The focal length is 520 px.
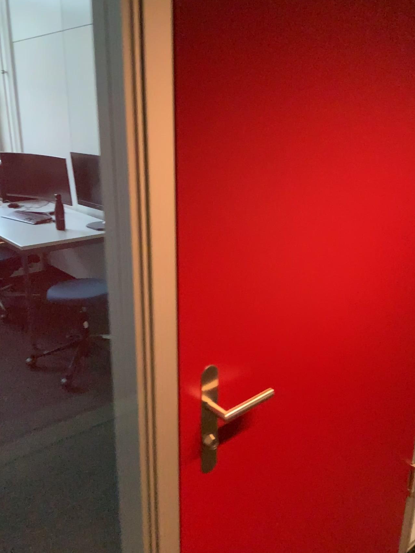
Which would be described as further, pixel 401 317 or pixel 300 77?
pixel 401 317

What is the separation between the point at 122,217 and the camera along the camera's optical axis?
2.62ft

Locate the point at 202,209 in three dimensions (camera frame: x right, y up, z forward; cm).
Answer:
(-1, 11, 87)

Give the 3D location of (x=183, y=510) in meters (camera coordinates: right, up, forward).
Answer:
(-0.05, -0.46, 1.04)

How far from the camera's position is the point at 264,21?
2.81ft

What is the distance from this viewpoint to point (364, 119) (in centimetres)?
110

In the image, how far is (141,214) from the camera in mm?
803

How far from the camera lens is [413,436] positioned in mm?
1735

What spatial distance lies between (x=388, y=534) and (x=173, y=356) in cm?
130

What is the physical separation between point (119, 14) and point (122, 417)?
0.65 metres

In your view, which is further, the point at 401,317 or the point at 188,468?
the point at 401,317

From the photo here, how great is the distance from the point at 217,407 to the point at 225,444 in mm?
104

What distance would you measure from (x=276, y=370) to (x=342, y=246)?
316 mm

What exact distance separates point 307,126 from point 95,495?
187 centimetres

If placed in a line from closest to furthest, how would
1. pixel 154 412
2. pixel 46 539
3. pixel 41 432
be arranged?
pixel 154 412 < pixel 46 539 < pixel 41 432

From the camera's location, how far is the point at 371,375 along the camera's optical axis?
142cm

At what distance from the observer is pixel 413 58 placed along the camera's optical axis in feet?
3.80

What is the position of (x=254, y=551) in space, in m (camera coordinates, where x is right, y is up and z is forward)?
(0.11, -0.65, 1.24)

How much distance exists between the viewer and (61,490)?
7.40 ft

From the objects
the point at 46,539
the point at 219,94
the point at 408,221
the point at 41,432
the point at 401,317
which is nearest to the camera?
the point at 219,94

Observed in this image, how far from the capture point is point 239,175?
2.98 feet

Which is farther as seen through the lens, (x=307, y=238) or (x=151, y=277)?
(x=307, y=238)

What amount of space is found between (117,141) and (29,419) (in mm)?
2323
